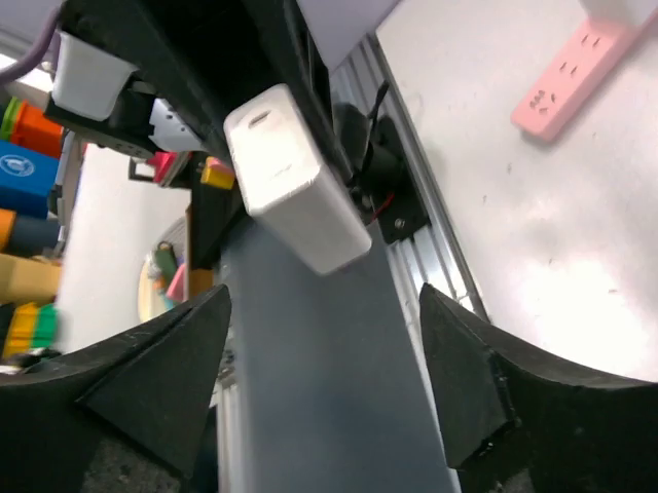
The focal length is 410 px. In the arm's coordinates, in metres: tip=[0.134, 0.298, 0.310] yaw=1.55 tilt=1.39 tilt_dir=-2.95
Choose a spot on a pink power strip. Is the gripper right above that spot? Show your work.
Pink power strip: pixel (572, 67)
Where the gripper would land: (603, 364)
Error right in the image ≈ 0.048 m (as if seen from straight overhead; perspective puts the point's pixel left of the landing spot)
Error up in the image ≈ 0.265 m
Image right, in the arm's axes = (cos(yaw), sin(yaw)) = (cos(1.55), sin(1.55)) = (0.021, 1.000)
Image up, in the arm's axes = (-sin(yaw), cos(yaw)) = (-1.000, 0.021)
Move = error right * image right + error up * image up = 0.048 * (0.021, 1.000) + 0.265 * (-1.000, 0.021) = (-0.264, 0.054) m
Goal = tip + move = (0.134, 0.298) + (-0.264, 0.054) = (-0.130, 0.352) m
Length of the move = sqrt((-0.264)^2 + 0.054^2) = 0.269 m
Lined up (within 0.02 m)? 0.269 >= 0.02, so no
